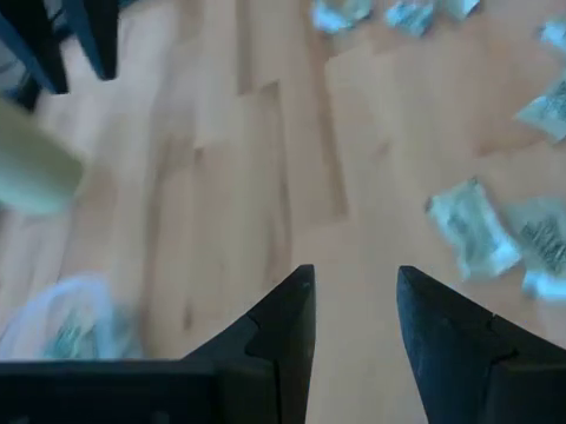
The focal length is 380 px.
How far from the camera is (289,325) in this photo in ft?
0.228

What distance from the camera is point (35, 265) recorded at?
38.6cm

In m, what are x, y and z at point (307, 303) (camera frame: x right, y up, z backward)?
(0.005, -0.020, -0.083)

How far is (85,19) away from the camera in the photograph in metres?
0.177

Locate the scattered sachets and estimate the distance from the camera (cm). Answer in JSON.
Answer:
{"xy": [544, 236], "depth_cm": 18.6}

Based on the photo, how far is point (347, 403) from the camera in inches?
7.93

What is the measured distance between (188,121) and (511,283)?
309 millimetres

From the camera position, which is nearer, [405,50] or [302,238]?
[302,238]

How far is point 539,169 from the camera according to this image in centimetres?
20.6

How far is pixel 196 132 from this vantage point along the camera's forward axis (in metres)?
0.365

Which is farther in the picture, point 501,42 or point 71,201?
point 71,201

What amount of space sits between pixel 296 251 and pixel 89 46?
0.160 metres

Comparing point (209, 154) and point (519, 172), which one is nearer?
point (519, 172)

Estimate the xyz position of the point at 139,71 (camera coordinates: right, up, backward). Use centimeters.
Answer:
(-16.5, 16.4, -46.5)

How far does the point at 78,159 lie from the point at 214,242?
0.223m

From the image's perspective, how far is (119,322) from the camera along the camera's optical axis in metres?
0.283

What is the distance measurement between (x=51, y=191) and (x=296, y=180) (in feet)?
0.858

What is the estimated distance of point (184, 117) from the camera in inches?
15.18
